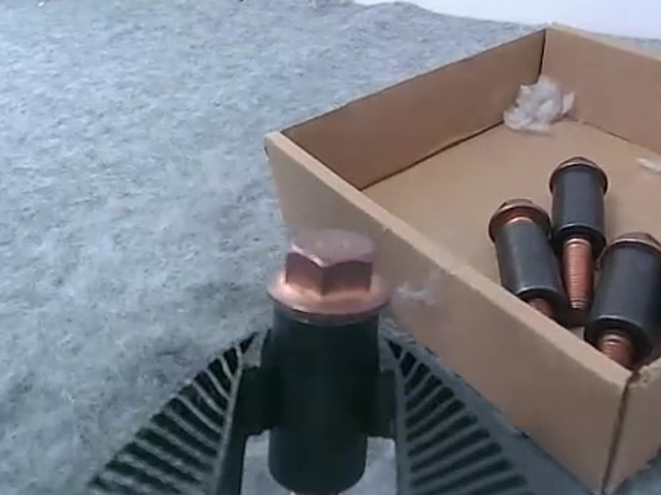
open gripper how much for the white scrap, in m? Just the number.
0.021
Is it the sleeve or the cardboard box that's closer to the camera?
sleeve
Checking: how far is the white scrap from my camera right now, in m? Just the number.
0.304
